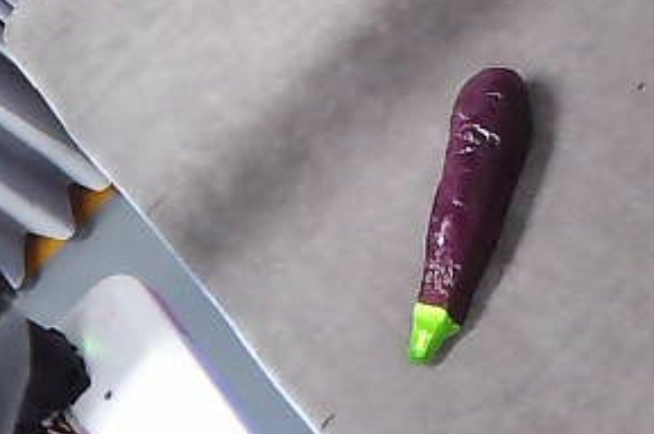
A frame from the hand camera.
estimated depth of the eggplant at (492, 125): 55 cm
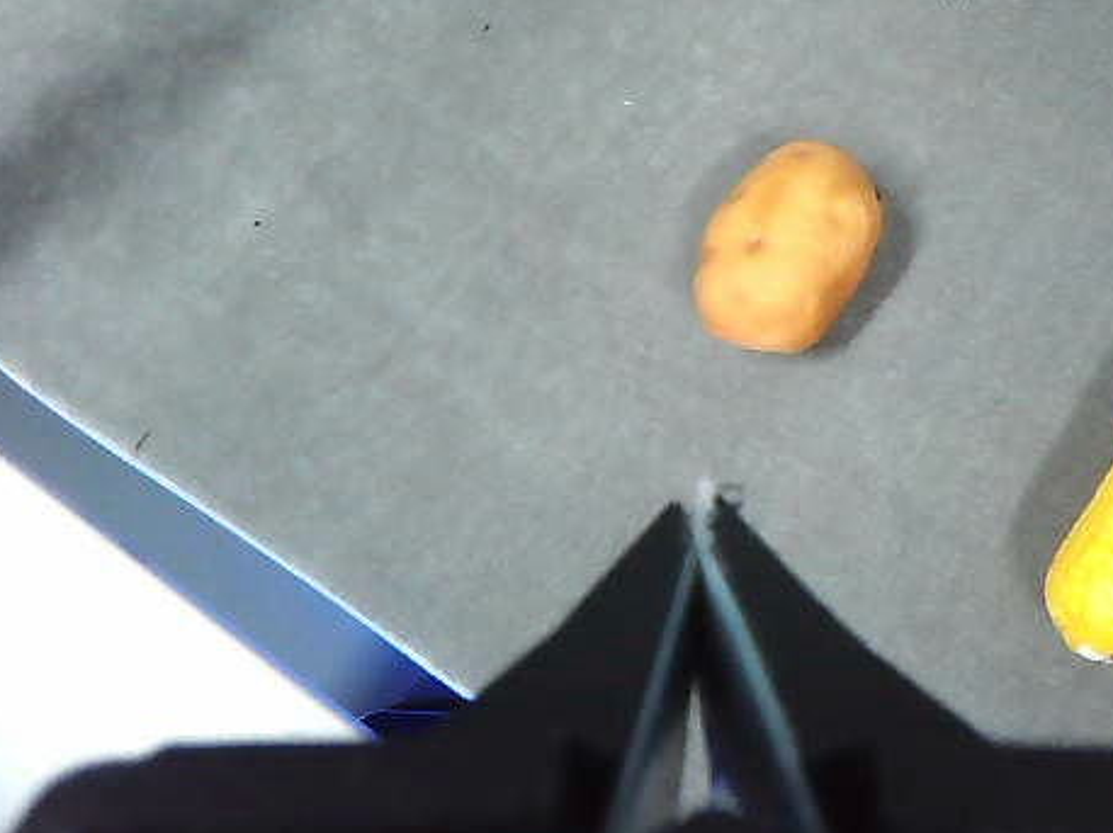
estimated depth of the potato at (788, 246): 41 cm
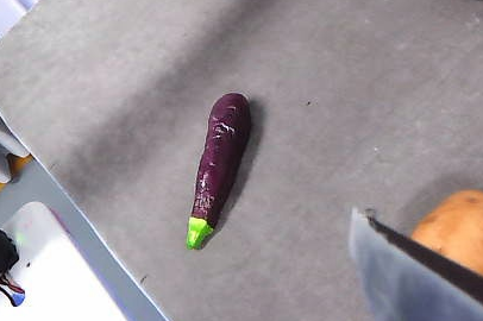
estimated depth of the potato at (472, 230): 37 cm
